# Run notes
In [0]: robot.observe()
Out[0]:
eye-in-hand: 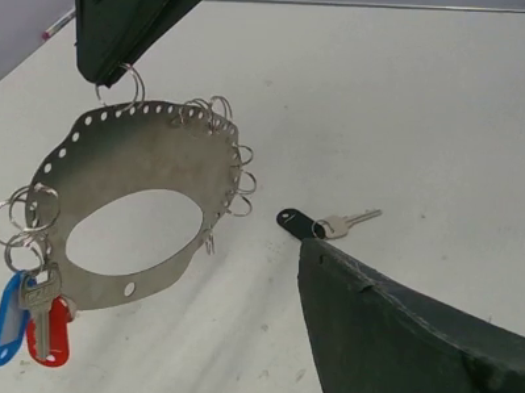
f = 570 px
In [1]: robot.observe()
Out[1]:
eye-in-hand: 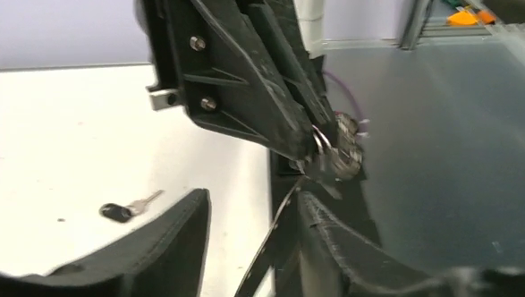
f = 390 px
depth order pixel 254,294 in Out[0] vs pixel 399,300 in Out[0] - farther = Pixel 254,294 in Out[0].
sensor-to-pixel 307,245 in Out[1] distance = 3.9 inches.
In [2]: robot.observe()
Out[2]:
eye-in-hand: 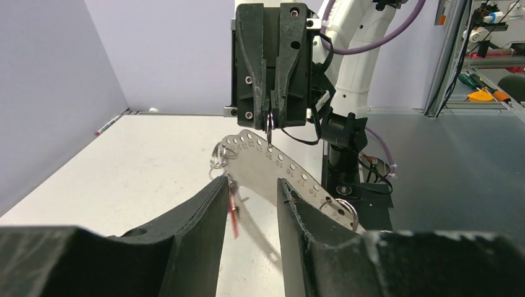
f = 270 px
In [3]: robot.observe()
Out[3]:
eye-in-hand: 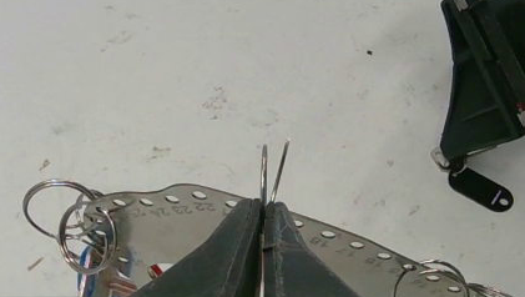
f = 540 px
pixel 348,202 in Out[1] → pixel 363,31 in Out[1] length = 18.1 inches.
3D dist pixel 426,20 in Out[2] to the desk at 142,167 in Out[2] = 32.0 inches.
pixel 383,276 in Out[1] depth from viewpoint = 2.8 inches.
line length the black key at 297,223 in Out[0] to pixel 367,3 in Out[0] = 15.7 inches.
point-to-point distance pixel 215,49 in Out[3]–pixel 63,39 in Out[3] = 6.4 inches.
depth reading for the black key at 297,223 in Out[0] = 19.6 inches.
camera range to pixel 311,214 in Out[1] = 4.5 inches.
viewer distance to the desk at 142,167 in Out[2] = 27.4 inches.
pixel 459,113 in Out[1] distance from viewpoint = 25.4 inches.
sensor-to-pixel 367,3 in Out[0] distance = 30.3 inches.
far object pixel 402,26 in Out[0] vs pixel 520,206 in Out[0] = Pixel 402,26 in Out[0].
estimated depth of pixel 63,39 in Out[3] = 22.0 inches.
